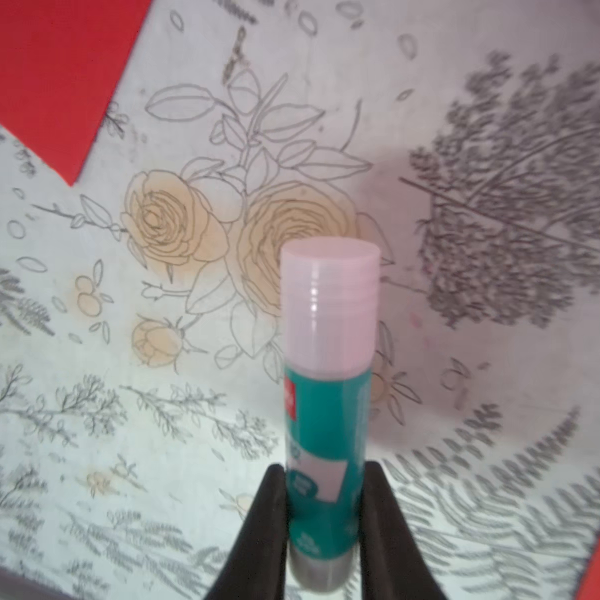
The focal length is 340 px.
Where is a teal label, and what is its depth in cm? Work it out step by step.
Location: (325, 453)
Edge pixels: (287, 463), (363, 464)
Size in the image = sqrt((363 - 287)^2 + (464 - 463)^2) = 76 px
Physical size ≈ 1.8 cm
Distance from the camera = focal length * physical size / size in the image = 340 * 1.8 / 76 = 8.1 cm
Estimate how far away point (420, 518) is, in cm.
11.4
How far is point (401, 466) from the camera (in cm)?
11.0
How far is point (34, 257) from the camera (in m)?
0.11
